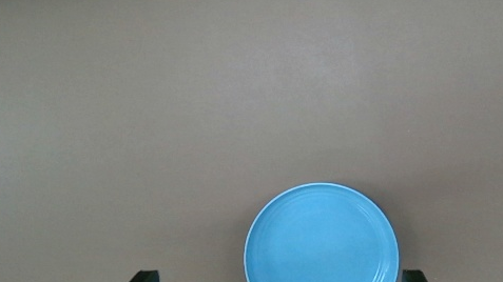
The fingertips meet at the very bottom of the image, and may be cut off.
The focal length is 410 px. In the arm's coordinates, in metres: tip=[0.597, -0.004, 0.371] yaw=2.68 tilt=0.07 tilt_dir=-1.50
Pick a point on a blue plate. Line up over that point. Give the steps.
Blue plate: at (322, 259)
Where the gripper would land: (310, 162)
Offset right in the picture ≈ 0.012 m
Offset up in the picture ≈ -0.128 m
Picture right, in the arm's axes = (cos(yaw), sin(yaw)) = (cos(2.68), sin(2.68)) = (-0.895, 0.445)
Picture up, in the arm's axes = (-sin(yaw), cos(yaw)) = (-0.445, -0.895)
Move = offset right × picture right + offset up × picture up = 0.012 × (-0.895, 0.445) + (-0.128) × (-0.445, -0.895) = (0.046, 0.120) m
Target = tip + move = (0.597, -0.004) + (0.046, 0.120) = (0.643, 0.116) m
Length of the move = √(0.046² + 0.120²) = 0.129 m
Lined up already (within 0.02 m)? 0.129 ≥ 0.02, so no
